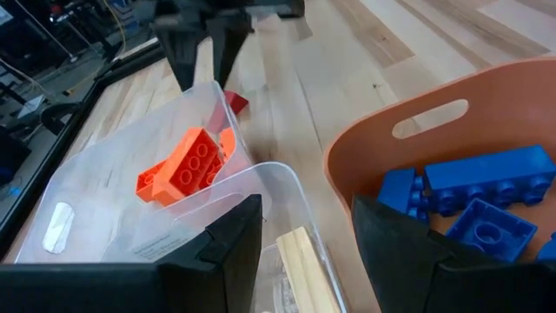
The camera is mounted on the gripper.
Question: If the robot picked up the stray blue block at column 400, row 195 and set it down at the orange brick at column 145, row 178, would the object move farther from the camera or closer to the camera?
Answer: farther

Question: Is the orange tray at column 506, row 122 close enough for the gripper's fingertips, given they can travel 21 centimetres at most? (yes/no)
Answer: yes

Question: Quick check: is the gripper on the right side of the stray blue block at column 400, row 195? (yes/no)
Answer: no

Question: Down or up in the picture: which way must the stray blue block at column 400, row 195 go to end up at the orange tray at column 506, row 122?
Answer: up

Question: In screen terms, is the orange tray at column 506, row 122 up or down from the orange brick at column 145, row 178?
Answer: up

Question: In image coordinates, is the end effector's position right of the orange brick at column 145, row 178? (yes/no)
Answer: yes

